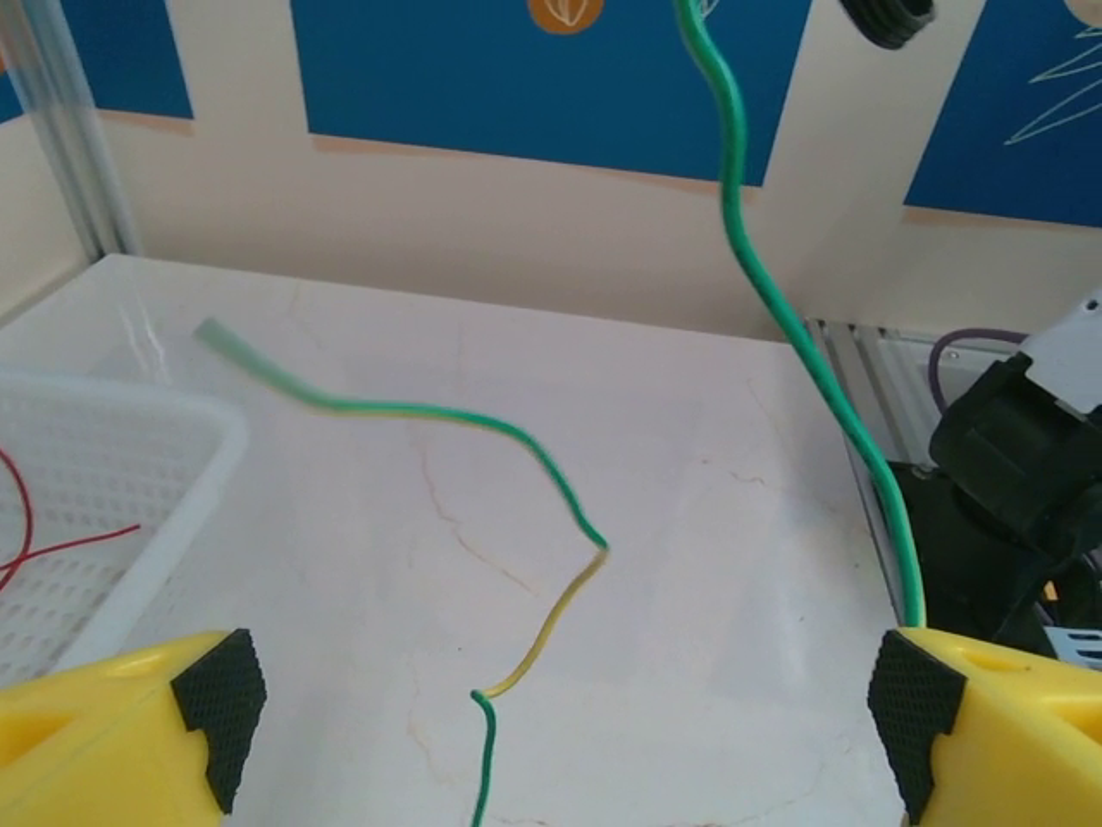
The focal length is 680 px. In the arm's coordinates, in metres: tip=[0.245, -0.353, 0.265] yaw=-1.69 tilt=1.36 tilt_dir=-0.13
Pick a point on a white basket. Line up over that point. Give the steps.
White basket: at (109, 455)
Going straight down, the gripper lands: below the picture
Offset right in the picture ≈ -0.239 m
Offset up in the picture ≈ 0.221 m
Picture right, in the arm's axes = (cos(yaw), sin(yaw)) = (cos(-1.69), sin(-1.69)) = (-0.119, -0.993)
Picture up, in the arm's axes = (-sin(yaw), cos(yaw)) = (0.993, -0.119)
Move = offset right × picture right + offset up × picture up = -0.239 × (-0.119, -0.993) + 0.221 × (0.993, -0.119) = (0.248, 0.211) m
New position = tip + move = (0.245, -0.353) + (0.248, 0.211) = (0.493, -0.142) m
Length of the move = √(0.248² + 0.211²) = 0.326 m
Lined up before moving (within 0.02 m)? 0.326 ≥ 0.02, so no
